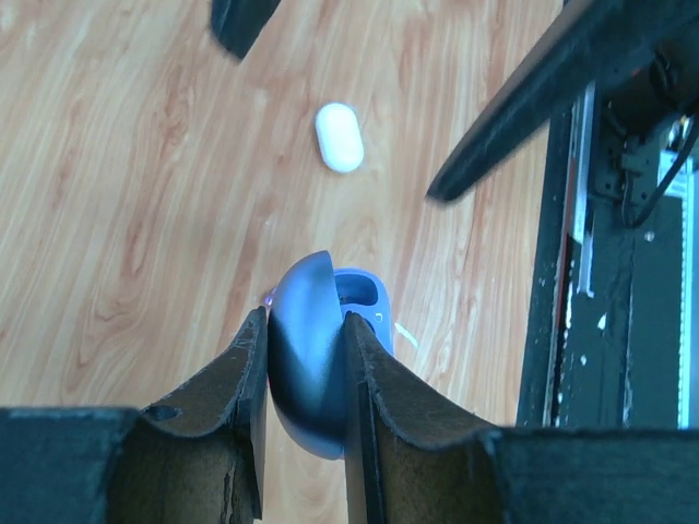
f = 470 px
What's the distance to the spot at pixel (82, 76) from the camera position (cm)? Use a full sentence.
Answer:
In this image, the depth of the spot at pixel (82, 76) is roughly 42.1 cm.
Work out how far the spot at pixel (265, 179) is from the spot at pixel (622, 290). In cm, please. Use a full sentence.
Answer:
The Euclidean distance from the spot at pixel (265, 179) to the spot at pixel (622, 290) measures 36.2 cm.
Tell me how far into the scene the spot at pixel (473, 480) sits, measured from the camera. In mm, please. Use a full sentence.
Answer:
Along the camera's viewing axis, the spot at pixel (473, 480) is 42 mm out.
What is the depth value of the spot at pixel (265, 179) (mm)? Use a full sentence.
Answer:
From where the picture was taken, the spot at pixel (265, 179) is about 435 mm away.
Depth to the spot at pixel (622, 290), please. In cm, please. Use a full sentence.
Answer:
Along the camera's viewing axis, the spot at pixel (622, 290) is 47.9 cm out.
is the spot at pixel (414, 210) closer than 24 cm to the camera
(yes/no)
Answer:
no
